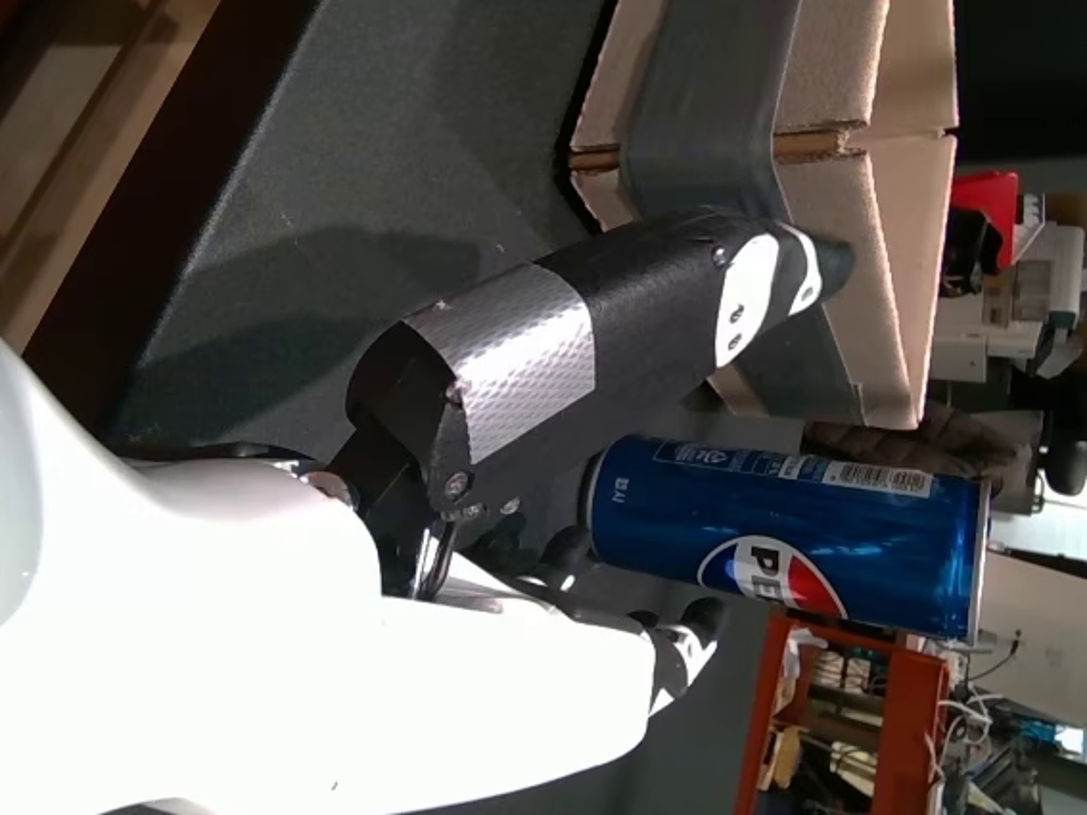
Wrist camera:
Determine the physical width of the can. Answer in inches.
1.9 inches
How far does the can extend at its longest in inches?
5.0 inches
What's the range from the camera to the can in inches?
9.1 inches
